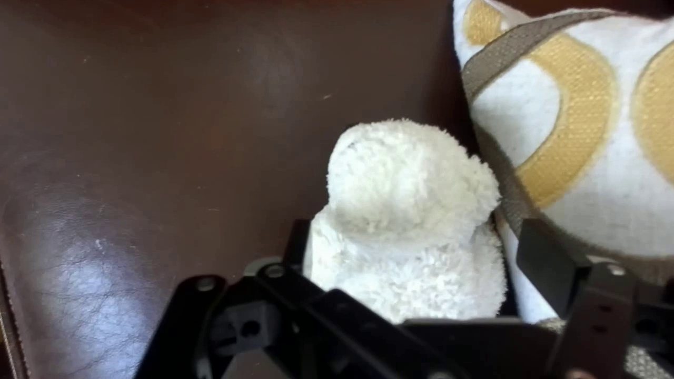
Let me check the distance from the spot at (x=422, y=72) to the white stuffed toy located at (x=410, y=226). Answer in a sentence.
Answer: A straight line from the spot at (x=422, y=72) to the white stuffed toy located at (x=410, y=226) would be 11.9 centimeters long.
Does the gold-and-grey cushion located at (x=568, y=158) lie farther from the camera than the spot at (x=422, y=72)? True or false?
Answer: false
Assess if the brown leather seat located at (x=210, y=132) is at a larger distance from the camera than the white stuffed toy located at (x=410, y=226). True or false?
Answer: true
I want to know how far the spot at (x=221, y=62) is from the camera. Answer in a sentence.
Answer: The spot at (x=221, y=62) has a depth from the camera of 22.3 centimeters.
